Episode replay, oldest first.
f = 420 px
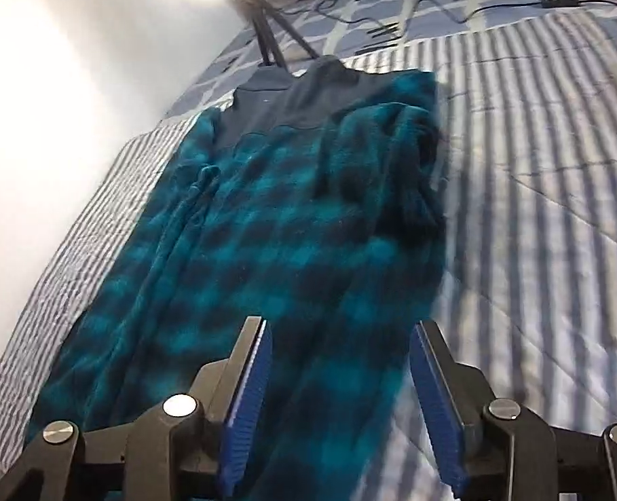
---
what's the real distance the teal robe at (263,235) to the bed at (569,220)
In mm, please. 286 mm
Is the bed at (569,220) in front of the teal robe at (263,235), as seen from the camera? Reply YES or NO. YES
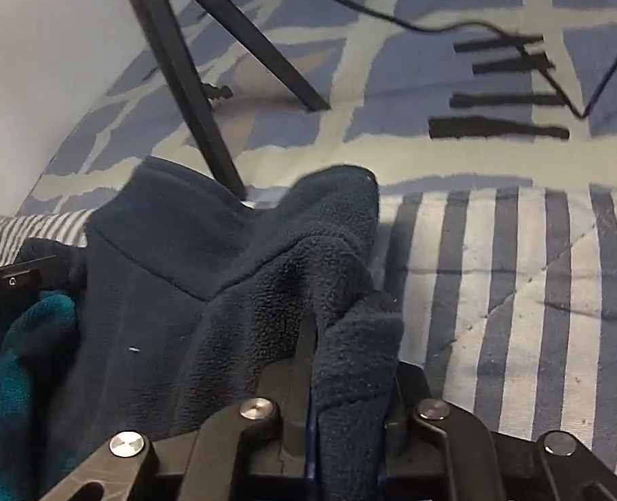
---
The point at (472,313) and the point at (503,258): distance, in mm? 29 mm
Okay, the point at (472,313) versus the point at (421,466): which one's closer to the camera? the point at (421,466)
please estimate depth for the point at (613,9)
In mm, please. 227 mm
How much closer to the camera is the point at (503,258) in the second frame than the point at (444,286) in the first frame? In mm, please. 133 mm
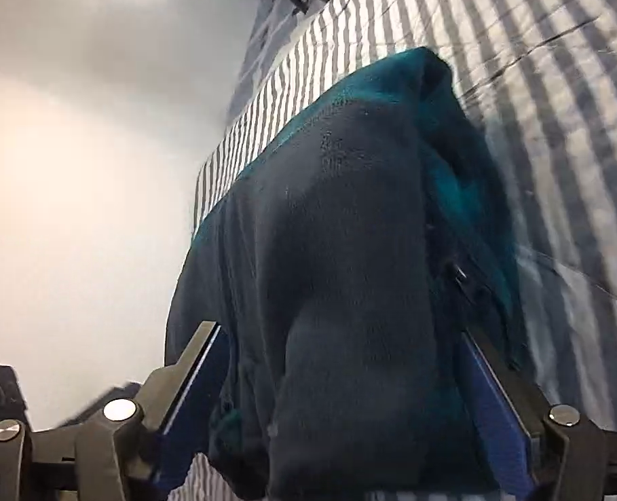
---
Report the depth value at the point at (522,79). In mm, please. 207 mm
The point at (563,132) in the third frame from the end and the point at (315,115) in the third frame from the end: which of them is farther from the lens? the point at (315,115) in the third frame from the end
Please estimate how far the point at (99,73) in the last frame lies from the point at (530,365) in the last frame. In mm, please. 895 mm
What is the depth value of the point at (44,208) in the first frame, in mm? 705 mm
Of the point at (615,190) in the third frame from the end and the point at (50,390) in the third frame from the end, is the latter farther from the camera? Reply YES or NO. YES
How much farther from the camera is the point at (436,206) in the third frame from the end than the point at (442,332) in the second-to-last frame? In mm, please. 172 mm
